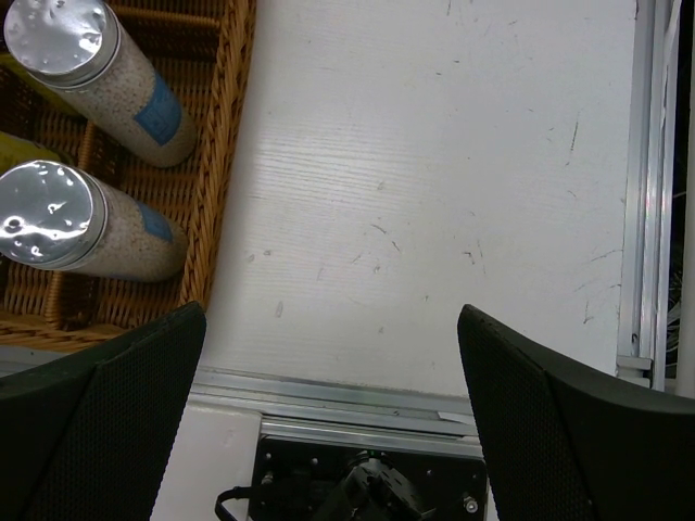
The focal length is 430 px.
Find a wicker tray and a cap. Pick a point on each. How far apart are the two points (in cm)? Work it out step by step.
Wicker tray: at (197, 42), depth ≈ 36.1 cm
Cap: at (51, 203), depth ≈ 21.7 cm
Gap in the image plane ≈ 16.1 cm
Depth gap = 36.1 - 21.7 = 14.4 cm
Straight-line distance = √(gap in the image plane² + depth gap²) = √(16.1² + 14.4²) = 21.6 cm
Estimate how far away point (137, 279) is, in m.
0.32
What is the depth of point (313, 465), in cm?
36.3
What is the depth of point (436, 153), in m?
0.39
